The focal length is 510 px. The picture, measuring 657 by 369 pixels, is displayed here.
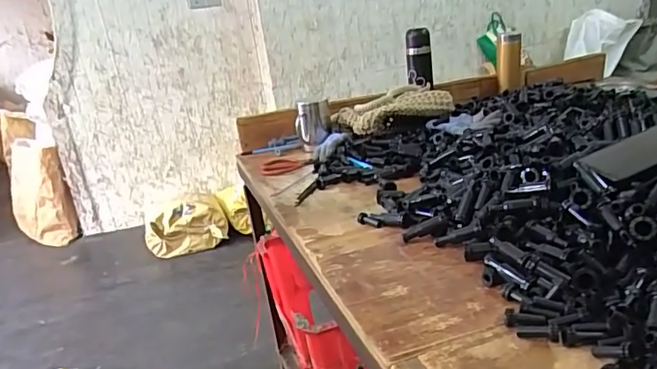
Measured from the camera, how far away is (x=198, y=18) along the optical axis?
262.2 cm

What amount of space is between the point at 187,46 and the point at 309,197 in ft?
6.648

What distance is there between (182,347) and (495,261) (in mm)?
1408

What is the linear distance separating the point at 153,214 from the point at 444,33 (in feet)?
5.986

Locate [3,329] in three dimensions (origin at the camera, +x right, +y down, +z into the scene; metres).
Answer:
(-1.219, 0.545, 1.955)

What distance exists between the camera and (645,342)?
1.334ft

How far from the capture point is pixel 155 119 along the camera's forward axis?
8.833 ft

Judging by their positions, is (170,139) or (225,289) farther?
(170,139)

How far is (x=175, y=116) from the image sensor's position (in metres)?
2.709

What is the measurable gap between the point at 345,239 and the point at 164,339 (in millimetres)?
1269

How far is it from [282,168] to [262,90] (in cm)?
169.9

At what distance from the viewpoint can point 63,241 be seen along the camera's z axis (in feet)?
8.675

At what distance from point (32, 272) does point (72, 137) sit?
26.04 inches

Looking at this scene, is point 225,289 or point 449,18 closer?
point 225,289

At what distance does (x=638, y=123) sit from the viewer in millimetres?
665

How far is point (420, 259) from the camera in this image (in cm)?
65.1

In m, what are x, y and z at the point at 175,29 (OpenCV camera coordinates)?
(-0.756, -0.768, 2.609)

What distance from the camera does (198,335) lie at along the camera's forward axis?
1.750 metres

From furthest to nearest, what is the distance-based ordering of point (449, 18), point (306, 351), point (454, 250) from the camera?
point (449, 18)
point (306, 351)
point (454, 250)

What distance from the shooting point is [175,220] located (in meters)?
2.382

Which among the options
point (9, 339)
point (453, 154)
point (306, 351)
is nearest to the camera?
point (453, 154)

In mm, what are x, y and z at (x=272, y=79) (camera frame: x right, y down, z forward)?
(-283, -526, 2627)

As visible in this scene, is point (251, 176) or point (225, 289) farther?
point (225, 289)
